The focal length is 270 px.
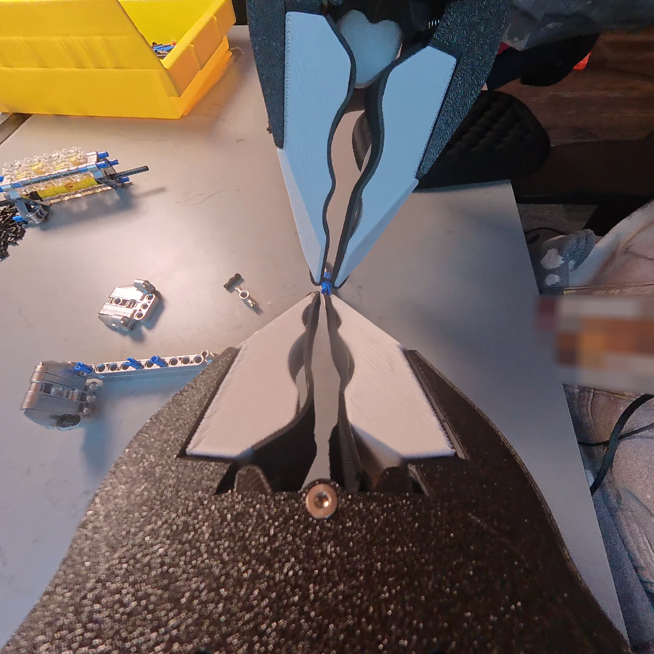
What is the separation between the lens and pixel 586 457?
16.3 cm

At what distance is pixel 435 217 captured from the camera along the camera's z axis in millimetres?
245

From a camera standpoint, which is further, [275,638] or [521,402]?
[521,402]

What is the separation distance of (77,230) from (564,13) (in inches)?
16.24

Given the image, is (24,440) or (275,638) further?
(24,440)

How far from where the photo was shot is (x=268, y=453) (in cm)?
6.6

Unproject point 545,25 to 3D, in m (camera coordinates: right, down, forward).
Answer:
(0.143, -0.197, 0.179)

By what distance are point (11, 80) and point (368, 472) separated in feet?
1.84

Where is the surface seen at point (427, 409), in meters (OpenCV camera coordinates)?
(0.028, 0.023, 0.075)

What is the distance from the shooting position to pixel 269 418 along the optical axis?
0.07 m

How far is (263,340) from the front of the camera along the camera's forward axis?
10.1 cm

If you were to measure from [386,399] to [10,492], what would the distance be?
236 millimetres

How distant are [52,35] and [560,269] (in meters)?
0.52

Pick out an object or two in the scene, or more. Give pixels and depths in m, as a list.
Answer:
- tabletop (198, 226): 0.257 m
- blue pin (326, 283): 0.155 m

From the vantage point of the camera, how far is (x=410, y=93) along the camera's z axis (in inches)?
4.21

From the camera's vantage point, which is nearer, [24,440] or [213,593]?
[213,593]

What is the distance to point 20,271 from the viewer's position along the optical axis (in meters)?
0.24

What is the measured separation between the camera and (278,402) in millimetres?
77
